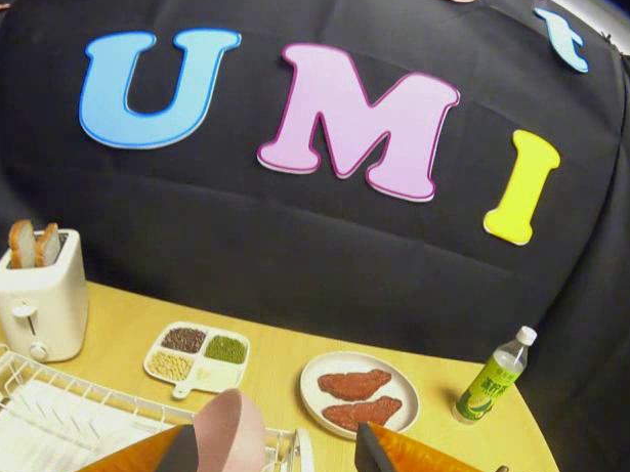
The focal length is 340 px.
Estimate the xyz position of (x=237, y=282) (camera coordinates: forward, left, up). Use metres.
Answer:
(0.665, 0.158, -0.106)

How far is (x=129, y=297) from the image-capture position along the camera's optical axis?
1.935 ft

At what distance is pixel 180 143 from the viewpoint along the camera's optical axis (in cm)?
56.9

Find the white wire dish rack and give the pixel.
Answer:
(31, 415)

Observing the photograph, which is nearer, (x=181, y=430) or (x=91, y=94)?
(x=181, y=430)

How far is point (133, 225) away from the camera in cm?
60.8

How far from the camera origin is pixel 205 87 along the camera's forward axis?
0.539 metres

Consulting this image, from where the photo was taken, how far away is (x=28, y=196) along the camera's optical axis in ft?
1.829

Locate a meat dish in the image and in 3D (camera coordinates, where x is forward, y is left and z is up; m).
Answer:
(359,394), at (0.449, -0.072, -0.270)

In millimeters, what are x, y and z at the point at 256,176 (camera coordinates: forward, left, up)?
(604, 104, 128)

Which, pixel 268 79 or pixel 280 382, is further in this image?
pixel 268 79

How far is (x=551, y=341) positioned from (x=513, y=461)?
0.568 metres

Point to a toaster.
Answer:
(39,307)

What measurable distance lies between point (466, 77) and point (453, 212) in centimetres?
34.3

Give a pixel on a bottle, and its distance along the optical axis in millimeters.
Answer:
[492,379], 414 millimeters

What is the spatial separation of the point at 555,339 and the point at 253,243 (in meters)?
0.894

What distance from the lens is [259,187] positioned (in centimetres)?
61.2

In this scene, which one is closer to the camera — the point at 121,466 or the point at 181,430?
the point at 121,466

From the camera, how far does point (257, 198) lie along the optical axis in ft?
2.023

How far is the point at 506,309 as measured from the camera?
76.6 centimetres
